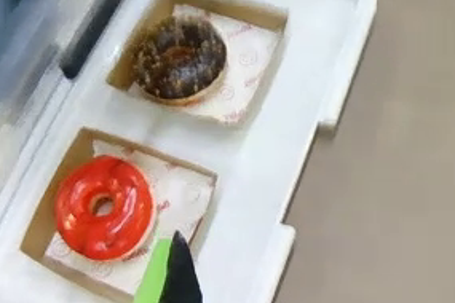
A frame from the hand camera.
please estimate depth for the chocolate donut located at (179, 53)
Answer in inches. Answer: 21.4 inches
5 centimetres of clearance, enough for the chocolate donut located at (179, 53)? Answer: No
